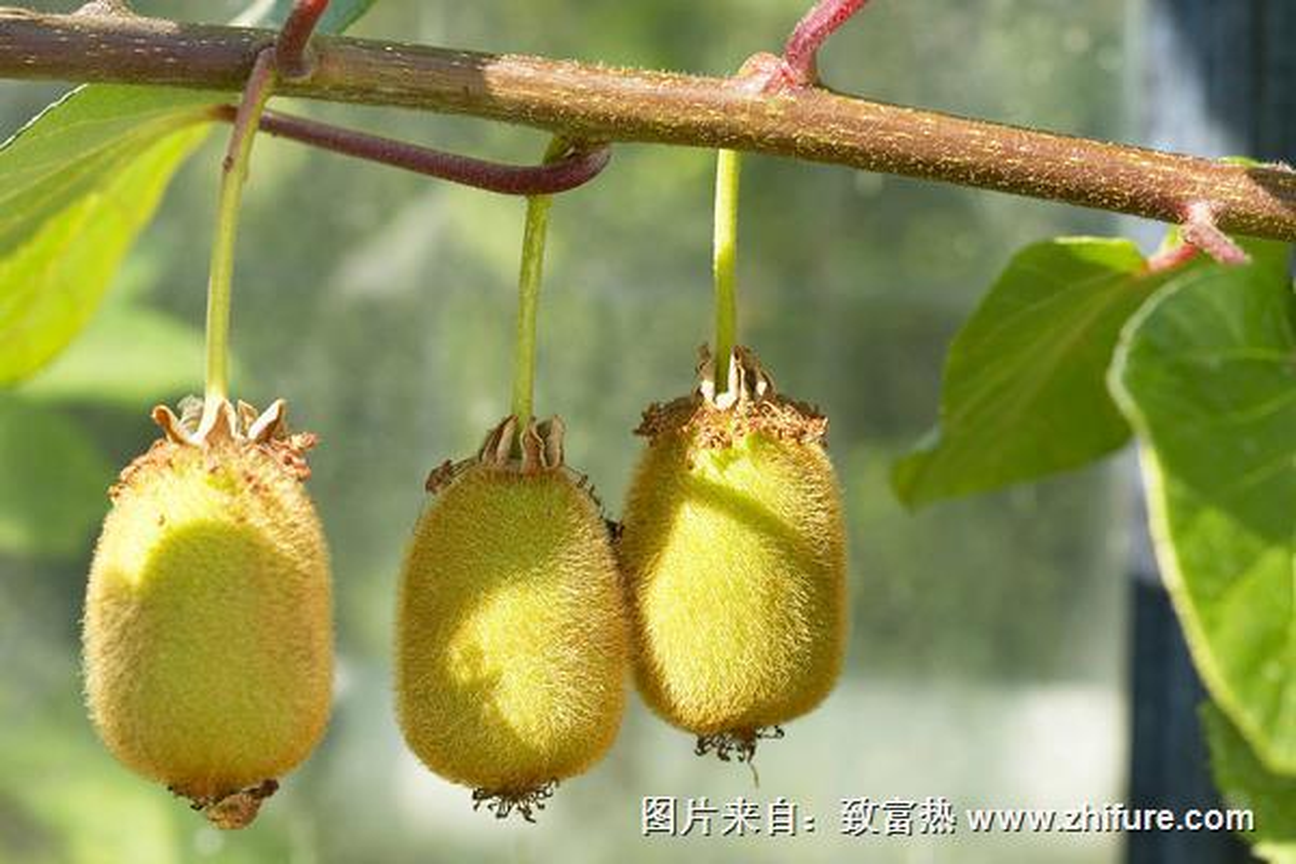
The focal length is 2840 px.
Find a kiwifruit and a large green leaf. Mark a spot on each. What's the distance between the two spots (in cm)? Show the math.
Kiwifruit: pixel (210, 612), depth ≈ 38.9 cm
Large green leaf: pixel (1031, 372), depth ≈ 53.9 cm
Difference across the image ≈ 13.8 cm
Depth difference = 53.9 - 38.9 = 15.0 cm
Total distance = √(difference across the image² + depth difference²) = √(13.8² + 15.0²) = 20.4 cm
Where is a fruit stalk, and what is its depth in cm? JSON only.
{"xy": [532, 292], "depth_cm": 43.6}
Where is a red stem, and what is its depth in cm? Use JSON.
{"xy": [437, 163], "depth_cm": 43.4}
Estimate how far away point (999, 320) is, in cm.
51.0
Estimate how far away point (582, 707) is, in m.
0.42
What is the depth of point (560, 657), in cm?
41.5
